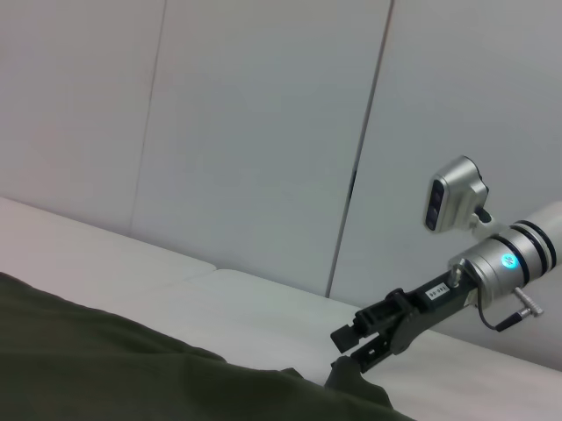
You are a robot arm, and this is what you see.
[request] Would you say pixel column 341, row 75 sits under 34cm away from the camera?
[reply] no
[request] How far away from the viewer does pixel column 261, row 401 sit (centimeters)?
[reply] Estimated at 44.0cm.
[request] Quick one: depth of pixel column 120, row 93 (centimeters)?
[reply] Looks like 96.2cm.
[request] What depth does the camera see pixel column 365, row 86 at (centimeters)?
[reply] Close to 80.6cm.
